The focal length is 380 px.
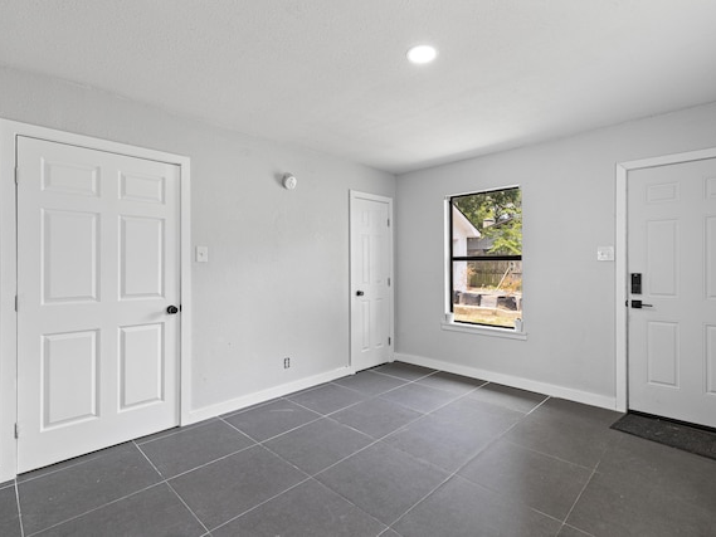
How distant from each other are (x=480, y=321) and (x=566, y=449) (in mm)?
1882

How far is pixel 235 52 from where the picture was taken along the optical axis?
218 centimetres

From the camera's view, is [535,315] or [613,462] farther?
[535,315]

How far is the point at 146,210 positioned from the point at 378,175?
273cm

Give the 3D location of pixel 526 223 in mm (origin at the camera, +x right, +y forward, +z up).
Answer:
(1743, 3821, 466)

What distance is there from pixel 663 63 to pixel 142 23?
117 inches

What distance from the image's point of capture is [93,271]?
8.74 feet

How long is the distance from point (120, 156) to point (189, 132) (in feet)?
1.88

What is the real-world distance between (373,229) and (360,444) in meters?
2.68

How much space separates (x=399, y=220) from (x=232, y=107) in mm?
2641

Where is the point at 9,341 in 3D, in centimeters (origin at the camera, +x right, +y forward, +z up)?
(-213, 236, -45)

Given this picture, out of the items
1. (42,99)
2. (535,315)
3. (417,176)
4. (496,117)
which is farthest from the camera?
(417,176)

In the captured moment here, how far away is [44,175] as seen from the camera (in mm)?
2485

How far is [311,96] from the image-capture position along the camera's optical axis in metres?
2.74

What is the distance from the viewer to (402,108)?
115 inches

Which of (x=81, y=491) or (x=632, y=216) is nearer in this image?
(x=81, y=491)

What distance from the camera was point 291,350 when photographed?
3824 mm

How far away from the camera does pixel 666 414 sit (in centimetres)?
300

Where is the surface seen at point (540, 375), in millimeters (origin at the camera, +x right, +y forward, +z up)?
(1833, 3711, -1073)

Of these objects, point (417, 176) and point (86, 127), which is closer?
point (86, 127)

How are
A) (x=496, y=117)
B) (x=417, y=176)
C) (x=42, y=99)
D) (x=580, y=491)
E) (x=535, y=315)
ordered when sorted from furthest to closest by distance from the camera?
(x=417, y=176), (x=535, y=315), (x=496, y=117), (x=42, y=99), (x=580, y=491)

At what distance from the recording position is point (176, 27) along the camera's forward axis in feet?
6.43

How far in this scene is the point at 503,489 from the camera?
2130 millimetres
